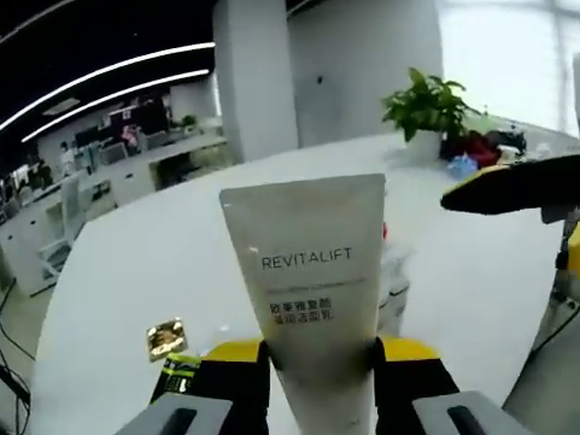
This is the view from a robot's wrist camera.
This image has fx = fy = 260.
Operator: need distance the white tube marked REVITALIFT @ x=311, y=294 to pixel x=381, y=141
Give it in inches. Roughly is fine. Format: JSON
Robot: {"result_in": 55}
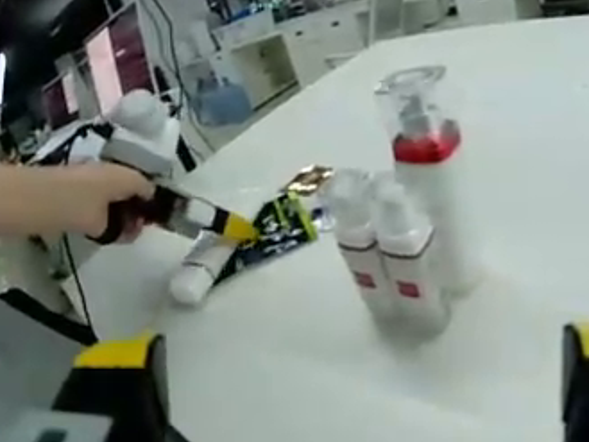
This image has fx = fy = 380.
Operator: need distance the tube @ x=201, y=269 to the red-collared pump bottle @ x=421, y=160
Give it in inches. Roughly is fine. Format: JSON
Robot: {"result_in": 10}
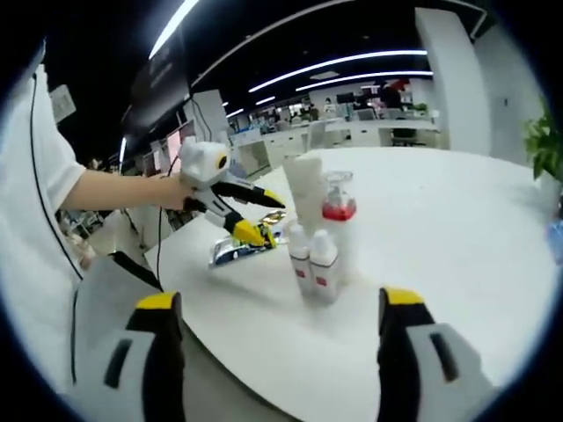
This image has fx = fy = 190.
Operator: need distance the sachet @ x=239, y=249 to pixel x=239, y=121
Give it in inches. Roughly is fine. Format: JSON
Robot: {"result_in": 216}
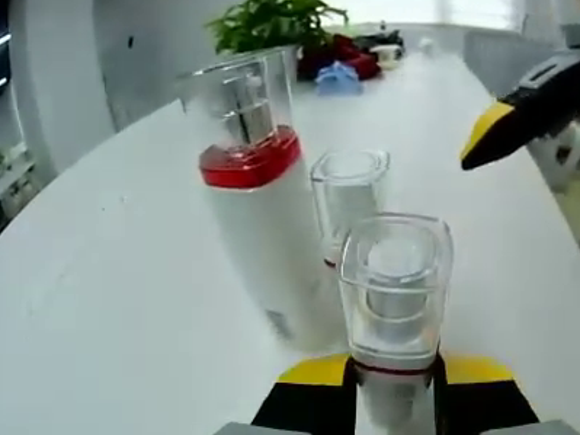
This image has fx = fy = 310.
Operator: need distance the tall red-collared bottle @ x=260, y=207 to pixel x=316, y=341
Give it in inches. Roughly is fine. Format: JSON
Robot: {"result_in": 4}
